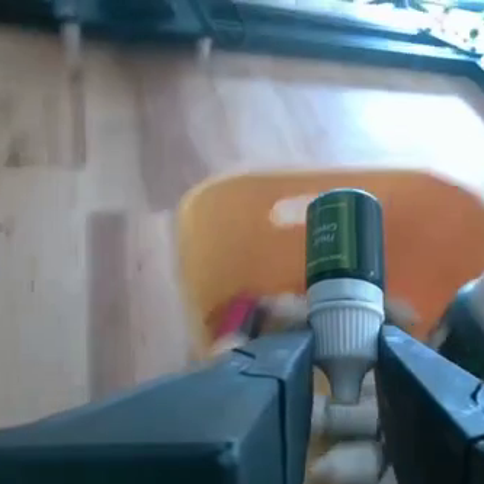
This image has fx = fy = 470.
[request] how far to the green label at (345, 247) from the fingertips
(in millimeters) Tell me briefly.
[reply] The separation between the fingertips and the green label at (345, 247) measures 22 millimeters.
